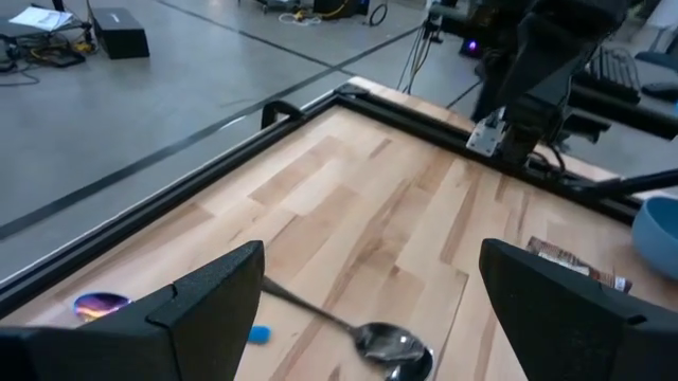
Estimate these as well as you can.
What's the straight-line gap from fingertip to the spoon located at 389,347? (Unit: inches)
10 inches
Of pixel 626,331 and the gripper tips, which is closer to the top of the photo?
the gripper tips
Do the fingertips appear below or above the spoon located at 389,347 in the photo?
above
